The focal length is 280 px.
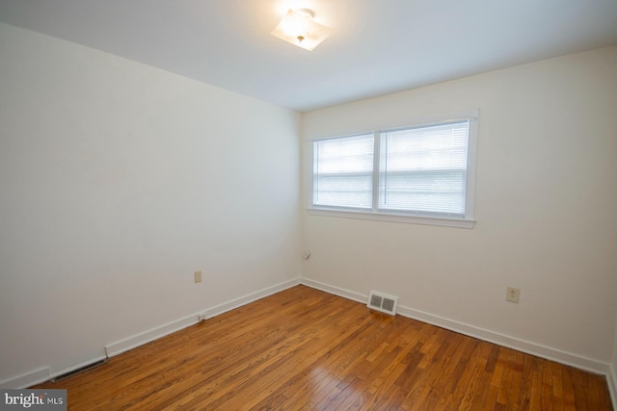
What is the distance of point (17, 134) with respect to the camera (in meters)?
1.76

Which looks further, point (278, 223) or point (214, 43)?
point (278, 223)

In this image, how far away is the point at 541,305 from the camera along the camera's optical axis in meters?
2.19

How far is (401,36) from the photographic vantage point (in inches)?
70.1

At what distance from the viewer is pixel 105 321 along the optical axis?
2141 mm

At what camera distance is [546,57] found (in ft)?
6.76

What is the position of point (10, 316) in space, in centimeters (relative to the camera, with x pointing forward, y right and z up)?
(176, -188, -70)

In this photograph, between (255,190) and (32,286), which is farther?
(255,190)

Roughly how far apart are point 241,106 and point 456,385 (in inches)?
120

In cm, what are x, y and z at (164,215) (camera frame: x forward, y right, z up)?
(245, -126, -8)

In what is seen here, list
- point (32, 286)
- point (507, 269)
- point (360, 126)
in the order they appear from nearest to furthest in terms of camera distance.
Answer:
point (32, 286) → point (507, 269) → point (360, 126)

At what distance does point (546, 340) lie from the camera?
217cm

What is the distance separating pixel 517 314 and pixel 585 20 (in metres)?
2.07

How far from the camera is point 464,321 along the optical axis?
2.54 meters

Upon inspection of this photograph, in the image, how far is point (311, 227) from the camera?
369 centimetres

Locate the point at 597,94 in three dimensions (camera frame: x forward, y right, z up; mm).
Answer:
(1944, 2010, 772)

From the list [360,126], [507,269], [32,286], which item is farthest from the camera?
[360,126]

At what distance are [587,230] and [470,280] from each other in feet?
2.91

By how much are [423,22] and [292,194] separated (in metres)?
2.41

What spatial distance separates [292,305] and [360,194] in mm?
1468

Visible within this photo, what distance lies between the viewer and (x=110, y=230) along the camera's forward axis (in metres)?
2.14

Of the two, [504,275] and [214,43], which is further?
[504,275]

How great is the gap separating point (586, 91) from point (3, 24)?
382 centimetres
